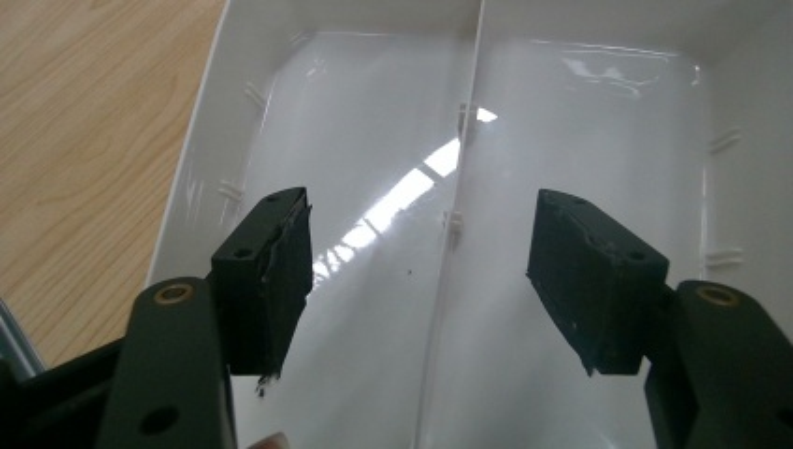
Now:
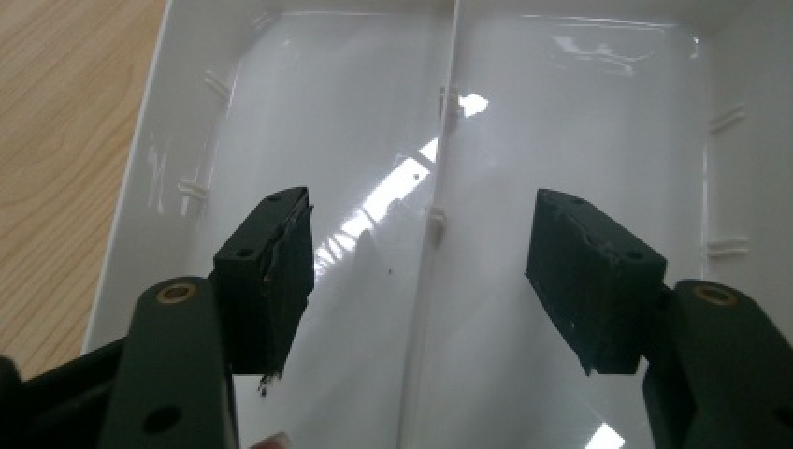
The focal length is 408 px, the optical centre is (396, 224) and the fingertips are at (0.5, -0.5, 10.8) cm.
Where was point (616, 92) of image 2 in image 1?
[622, 113]
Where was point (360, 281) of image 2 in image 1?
[377, 281]
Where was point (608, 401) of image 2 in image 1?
[610, 402]
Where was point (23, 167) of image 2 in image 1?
[72, 166]
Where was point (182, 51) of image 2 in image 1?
[228, 64]
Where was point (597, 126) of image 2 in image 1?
[604, 143]
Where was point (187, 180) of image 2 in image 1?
[226, 182]
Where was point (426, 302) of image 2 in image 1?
[442, 302]
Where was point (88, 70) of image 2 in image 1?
[136, 79]
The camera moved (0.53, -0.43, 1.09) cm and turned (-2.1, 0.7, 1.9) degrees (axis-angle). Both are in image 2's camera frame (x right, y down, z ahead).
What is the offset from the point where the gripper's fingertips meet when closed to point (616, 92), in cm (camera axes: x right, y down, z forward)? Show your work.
Match in image 1: (622, 113)
Lens distortion: small
Corrected for the turn = (622, 113) rotated by (2.1, -0.7, -1.9) degrees = (614, 90)
Parallax in x = 614 − 616 = -2 px, too small to triangulate
Depth by eye ≈ 13.5 cm
Right of the camera = (x − centre x) × depth ÷ focal length = (616 − 396) × 13.5 ÷ 408 = 7.3 cm
Down from the camera = (y − centre y) × depth ÷ focal length = (92 − 224) × 13.5 ÷ 408 = -4.4 cm
From the fingertips = (right, down, depth) − fingertips = (7.3, -4.4, 13.5) − (0.5, -0.5, 10.8) = (6.8, -3.9, 2.7) cm
Would closing now pinch that exact spot? no
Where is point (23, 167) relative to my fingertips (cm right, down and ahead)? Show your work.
Match in image 1: (72, 166)
Lens distortion: small
Corrected for the turn = (72, 166) rotated by (2.1, -0.7, -1.9) degrees = (60, 161)
Parallax in x = 60 − 23 = 37 px
Pixels from centre = 60 − 396 = -336 px
Depth = (focal length × move right − pixels from centre × move ahead) ÷ parallax = (408 × 0.53 − (-336) × 1.09) ÷ 37 = (216.24 − (-366.24)) ÷ 37 = 582.48 ÷ 37 = 15.7 cm
Right of the camera = (x − centre x) × depth ÷ focal length = (23 − 396) × 15.7 ÷ 408 = -14.4 cm
Down from the camera = (y − centre y) × depth ÷ focal length = (167 − 224) × 15.7 ÷ 408 = -2.2 cm
From the fingertips = (right, down, depth) − fingertips = (-14.4, -2.2, 15.7) − (0.5, -0.5, 10.8) = (-14.9, -1.7, 4.9) cm
Would closing now pinch that exact spot? no
